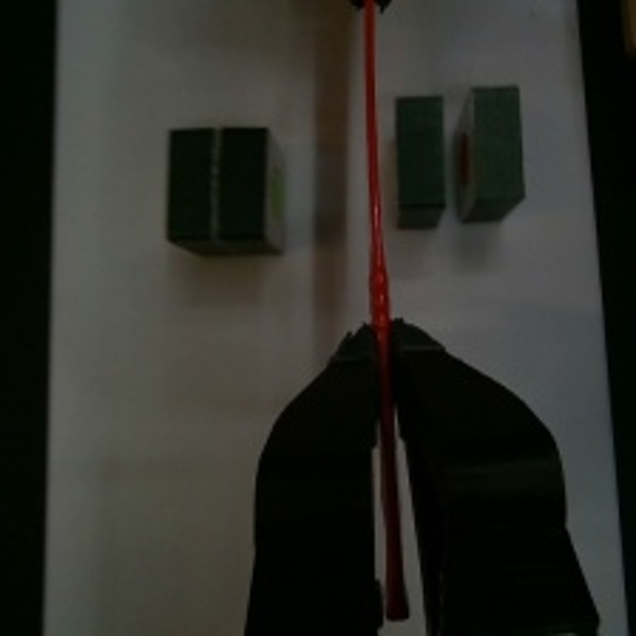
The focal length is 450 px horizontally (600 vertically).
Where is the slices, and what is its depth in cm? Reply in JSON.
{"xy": [421, 160], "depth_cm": 18.0}
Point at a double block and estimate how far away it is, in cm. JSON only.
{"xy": [222, 188], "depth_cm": 17.3}
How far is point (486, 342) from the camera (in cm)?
20.4
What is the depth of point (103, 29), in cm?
22.7
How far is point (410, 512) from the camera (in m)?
0.20
